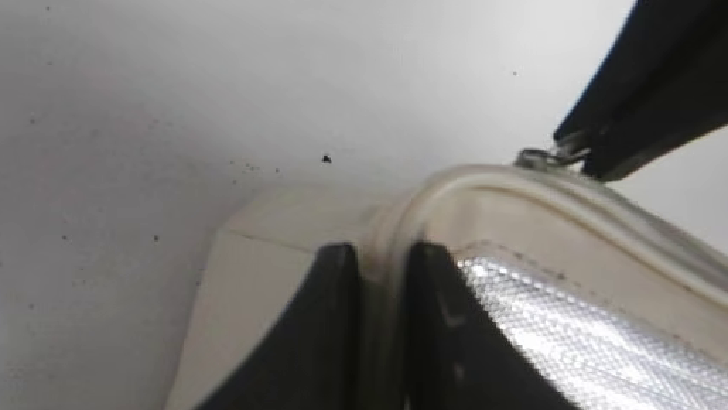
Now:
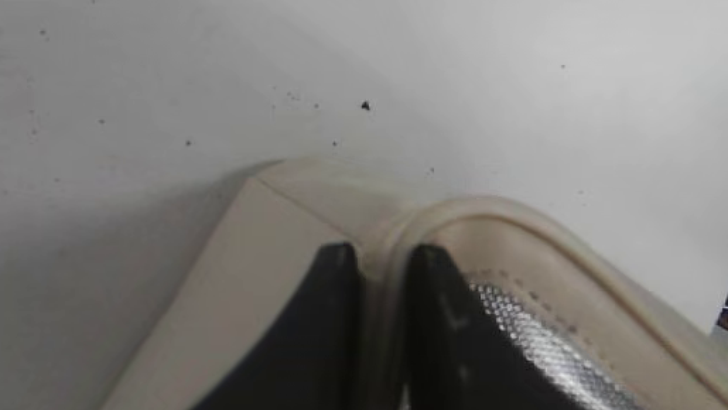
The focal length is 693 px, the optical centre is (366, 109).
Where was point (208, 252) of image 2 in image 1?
[198, 342]
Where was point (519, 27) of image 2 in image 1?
[461, 45]
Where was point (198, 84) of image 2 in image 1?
[153, 177]
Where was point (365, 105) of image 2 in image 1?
[325, 158]
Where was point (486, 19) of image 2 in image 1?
[427, 45]
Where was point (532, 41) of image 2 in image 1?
[477, 56]
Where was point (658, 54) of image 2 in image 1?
[605, 38]
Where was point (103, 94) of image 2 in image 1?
[60, 209]
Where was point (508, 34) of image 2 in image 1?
[451, 55]
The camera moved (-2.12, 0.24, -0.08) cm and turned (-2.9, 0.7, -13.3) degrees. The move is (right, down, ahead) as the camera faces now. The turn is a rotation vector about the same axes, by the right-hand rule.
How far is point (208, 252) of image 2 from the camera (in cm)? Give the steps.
Same point in image 1: (198, 342)
Lens distortion: small
With the camera's turn undone = (198, 342) rotated by (2.9, -0.7, 13.3) degrees = (147, 260)
Disparity in x = 147 - 208 = -61 px
Pixels from centre = 147 - 366 = -219 px
Depth = (focal length · move right - pixels from centre · move ahead) / disparity = (693 · (-2.12) - (-219) · (-0.08)) / (-61) = (-1469.16 - 17.52) / (-61) = -1486.68 / (-61) = 24.4 cm
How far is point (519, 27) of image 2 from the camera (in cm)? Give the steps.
Same point in image 1: (461, 45)
Lens distortion: small
With the camera's turn undone = (461, 45) rotated by (2.9, -0.7, 13.3) degrees = (469, 33)
Disparity in x = 469 - 519 = -50 px
Pixels from centre = 469 - 366 = 103 px
Depth = (focal length · move right - pixels from centre · move ahead) / disparity = (693 · (-2.12) - 103 · (-0.08)) / (-50) = (-1469.16 - (-8.24)) / (-50) = -1460.92 / (-50) = 29.2 cm
